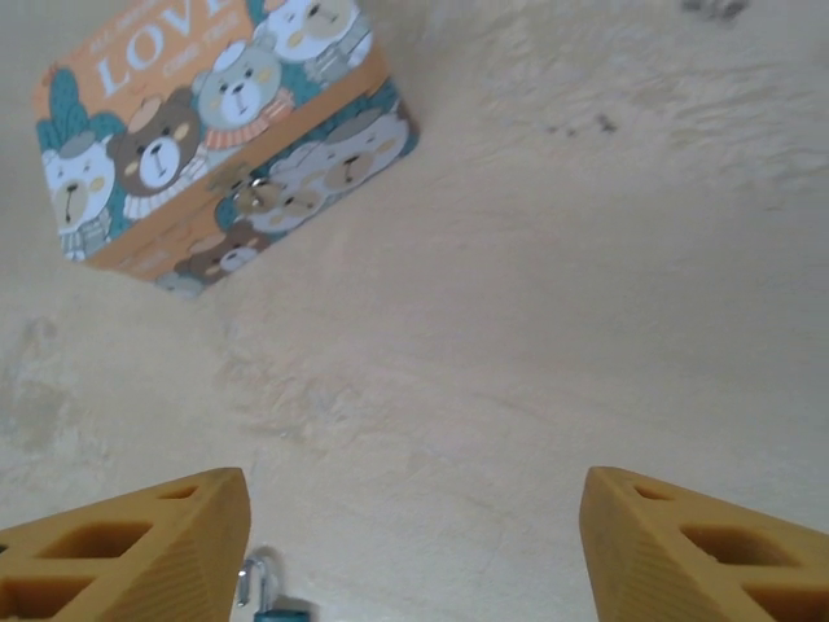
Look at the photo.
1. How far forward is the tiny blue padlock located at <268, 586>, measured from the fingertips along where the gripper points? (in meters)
0.09
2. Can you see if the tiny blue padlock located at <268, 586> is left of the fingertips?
Yes.
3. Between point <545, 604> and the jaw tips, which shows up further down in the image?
Point <545, 604>.
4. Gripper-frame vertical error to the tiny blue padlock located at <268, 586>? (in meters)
down: 0.16
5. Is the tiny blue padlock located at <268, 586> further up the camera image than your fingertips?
No.
